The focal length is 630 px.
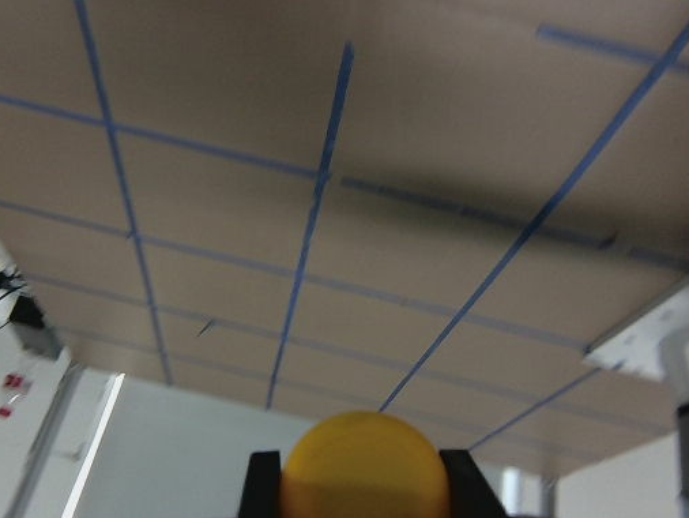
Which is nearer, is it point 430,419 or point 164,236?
point 164,236

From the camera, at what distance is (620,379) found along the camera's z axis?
39.95 inches

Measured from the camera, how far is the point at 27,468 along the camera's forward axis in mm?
1337

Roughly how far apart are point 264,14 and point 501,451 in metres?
1.22

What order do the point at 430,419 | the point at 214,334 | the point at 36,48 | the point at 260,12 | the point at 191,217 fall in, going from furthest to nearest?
1. the point at 430,419
2. the point at 214,334
3. the point at 191,217
4. the point at 36,48
5. the point at 260,12

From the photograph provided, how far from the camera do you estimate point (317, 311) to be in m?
1.00

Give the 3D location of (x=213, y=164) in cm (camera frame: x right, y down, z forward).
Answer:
(-14.8, -10.7, 70.8)

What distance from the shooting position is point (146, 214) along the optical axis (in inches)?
32.61

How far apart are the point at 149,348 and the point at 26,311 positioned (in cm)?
28.7

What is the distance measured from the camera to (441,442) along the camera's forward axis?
1.49 m

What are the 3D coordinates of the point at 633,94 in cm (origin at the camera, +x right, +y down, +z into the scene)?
(23.7, -13.5, 53.2)

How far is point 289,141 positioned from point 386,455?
1.782ft

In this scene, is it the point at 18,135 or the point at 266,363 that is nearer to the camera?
the point at 18,135

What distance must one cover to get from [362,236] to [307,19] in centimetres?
32.0

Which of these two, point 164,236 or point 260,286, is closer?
point 164,236

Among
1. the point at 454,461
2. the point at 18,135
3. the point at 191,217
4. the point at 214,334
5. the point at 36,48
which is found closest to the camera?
the point at 454,461

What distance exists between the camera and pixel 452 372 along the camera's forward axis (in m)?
1.12

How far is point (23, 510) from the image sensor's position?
130.6 centimetres

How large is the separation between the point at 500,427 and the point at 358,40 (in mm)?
1008

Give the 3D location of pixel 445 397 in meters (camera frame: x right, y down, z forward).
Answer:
(0.196, 0.267, 1.236)

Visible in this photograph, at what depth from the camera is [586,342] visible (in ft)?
3.06

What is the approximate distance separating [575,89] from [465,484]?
47.1 cm

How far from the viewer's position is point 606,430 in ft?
4.01
